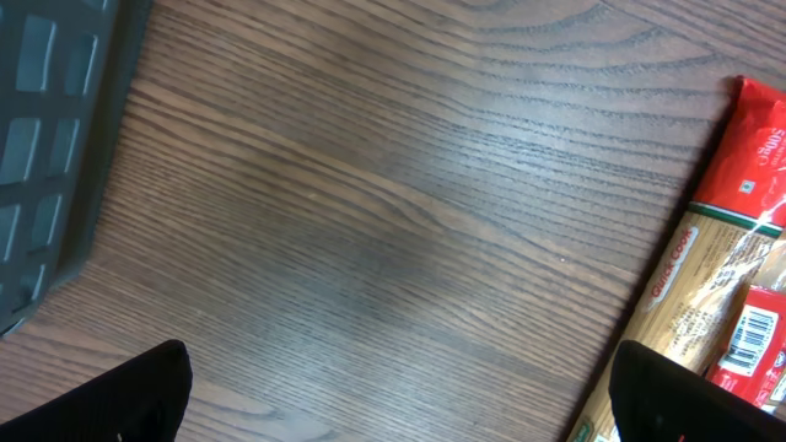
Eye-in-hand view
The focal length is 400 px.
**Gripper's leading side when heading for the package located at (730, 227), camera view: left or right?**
right

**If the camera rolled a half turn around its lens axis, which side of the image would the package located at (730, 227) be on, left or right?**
left

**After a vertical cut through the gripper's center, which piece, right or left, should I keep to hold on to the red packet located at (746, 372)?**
right

